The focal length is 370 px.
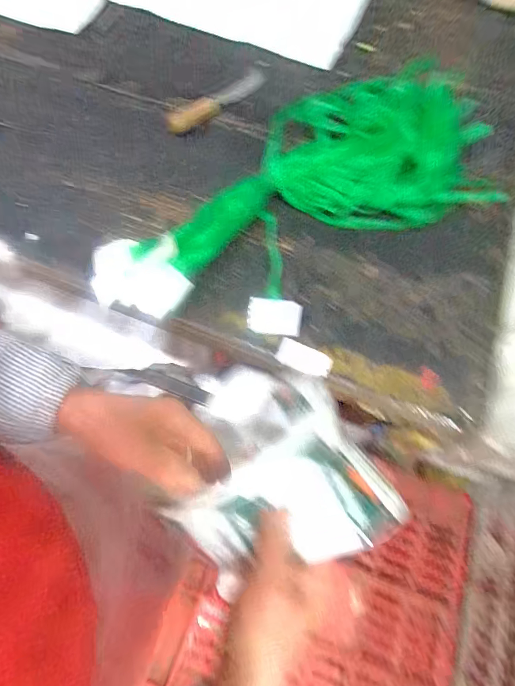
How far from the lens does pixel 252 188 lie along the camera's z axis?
1.699ft

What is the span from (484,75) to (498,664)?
1.020 meters

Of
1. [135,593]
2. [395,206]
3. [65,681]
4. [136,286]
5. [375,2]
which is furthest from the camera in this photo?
[375,2]

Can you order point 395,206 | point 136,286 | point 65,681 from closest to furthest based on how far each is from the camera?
point 65,681, point 136,286, point 395,206

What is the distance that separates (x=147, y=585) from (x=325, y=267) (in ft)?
1.642

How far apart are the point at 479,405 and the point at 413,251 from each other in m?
0.228

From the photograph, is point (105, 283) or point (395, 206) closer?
point (105, 283)

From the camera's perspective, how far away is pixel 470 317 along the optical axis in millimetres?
486

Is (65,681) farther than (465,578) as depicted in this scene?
No

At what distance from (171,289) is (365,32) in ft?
2.394

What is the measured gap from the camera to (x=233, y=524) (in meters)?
0.280

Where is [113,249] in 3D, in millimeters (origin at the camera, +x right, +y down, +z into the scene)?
(-181, -118, 463)

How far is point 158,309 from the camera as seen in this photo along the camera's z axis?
17.71 inches

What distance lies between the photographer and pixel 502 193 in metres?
0.557

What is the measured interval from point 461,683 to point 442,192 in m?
0.691

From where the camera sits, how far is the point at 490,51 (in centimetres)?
73.9

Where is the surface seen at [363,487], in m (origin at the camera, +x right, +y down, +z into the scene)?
(0.079, 0.107, 0.274)

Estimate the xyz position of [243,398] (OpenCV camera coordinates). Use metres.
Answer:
(-0.017, 0.070, 0.467)

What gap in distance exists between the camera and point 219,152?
630 mm

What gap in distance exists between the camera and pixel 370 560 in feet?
1.888

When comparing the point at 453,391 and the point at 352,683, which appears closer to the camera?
the point at 453,391

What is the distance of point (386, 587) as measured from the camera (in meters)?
0.561

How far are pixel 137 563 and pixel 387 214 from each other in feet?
1.982
